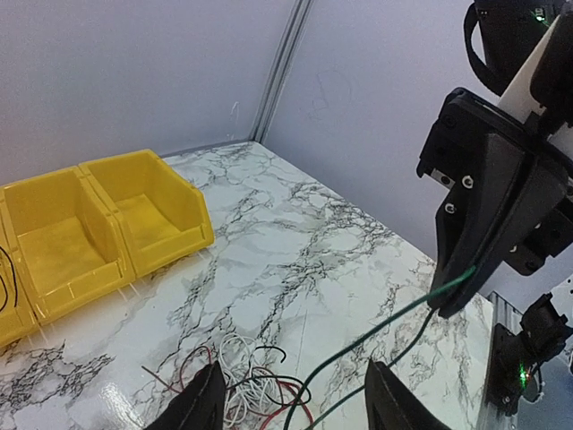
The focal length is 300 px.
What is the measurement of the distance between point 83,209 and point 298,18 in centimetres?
63.4

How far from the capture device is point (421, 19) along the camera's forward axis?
0.49 meters

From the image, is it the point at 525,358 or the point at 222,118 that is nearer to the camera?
the point at 525,358

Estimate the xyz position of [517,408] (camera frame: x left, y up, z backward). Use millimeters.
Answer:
(-353, -293, -320)

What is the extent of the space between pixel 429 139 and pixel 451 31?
0.52 meters

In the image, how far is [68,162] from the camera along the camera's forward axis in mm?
419

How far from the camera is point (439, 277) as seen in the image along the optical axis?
10.9 cm

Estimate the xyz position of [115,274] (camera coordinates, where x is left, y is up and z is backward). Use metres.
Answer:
(0.186, -0.057, -0.280)

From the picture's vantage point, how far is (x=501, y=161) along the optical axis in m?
0.11

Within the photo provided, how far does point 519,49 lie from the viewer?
0.428 feet

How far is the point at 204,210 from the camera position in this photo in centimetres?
37.7

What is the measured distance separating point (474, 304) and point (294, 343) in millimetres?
400

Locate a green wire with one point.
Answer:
(381, 325)

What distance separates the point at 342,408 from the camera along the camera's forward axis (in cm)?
28.1

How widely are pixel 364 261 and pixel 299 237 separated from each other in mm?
121

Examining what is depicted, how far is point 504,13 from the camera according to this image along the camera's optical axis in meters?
0.12

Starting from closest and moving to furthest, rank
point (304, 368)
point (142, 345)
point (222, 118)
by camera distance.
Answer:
point (142, 345), point (304, 368), point (222, 118)

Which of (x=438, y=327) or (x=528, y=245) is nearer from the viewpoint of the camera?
(x=528, y=245)
